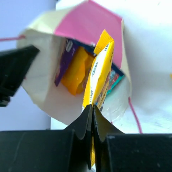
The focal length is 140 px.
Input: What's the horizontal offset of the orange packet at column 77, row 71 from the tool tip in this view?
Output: Approximately 3.6 cm left.
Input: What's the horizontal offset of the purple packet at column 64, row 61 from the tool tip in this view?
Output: Approximately 6.5 cm left.
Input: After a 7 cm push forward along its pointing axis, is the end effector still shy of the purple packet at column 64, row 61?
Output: Yes
